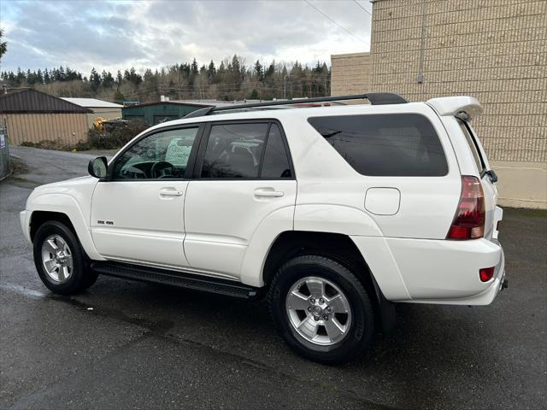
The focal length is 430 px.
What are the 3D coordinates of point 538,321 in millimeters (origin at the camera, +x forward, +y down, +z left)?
(3994, 1091, -2473)

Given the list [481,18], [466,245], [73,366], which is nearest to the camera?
[466,245]

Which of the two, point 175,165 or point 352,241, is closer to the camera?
point 352,241

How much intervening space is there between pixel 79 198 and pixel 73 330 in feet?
4.23

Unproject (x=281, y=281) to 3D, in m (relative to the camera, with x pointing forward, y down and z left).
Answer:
(3.29, 0.59, -0.06)

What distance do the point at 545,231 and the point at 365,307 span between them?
19.1 ft

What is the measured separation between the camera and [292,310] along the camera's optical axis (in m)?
3.32

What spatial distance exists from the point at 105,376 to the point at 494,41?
8929 millimetres

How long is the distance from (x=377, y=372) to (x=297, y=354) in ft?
2.01

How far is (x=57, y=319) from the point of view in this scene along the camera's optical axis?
4.01 metres

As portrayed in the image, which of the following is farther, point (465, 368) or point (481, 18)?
point (481, 18)

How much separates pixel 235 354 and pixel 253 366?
0.23 meters

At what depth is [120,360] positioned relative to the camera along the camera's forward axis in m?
3.29

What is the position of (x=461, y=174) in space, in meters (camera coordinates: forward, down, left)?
(2.73, -0.19, -1.21)

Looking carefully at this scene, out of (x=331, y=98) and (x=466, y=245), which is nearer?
(x=466, y=245)

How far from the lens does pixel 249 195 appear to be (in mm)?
3326

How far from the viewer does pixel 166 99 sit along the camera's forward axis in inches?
2393

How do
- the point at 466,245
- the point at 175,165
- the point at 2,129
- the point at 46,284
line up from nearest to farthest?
the point at 466,245, the point at 175,165, the point at 46,284, the point at 2,129

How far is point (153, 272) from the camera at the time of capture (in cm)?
395

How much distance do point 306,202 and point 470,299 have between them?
4.20 ft

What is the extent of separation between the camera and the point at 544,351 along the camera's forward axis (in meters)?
3.45

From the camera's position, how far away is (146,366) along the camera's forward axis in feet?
10.5

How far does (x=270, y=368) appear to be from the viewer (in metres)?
3.20
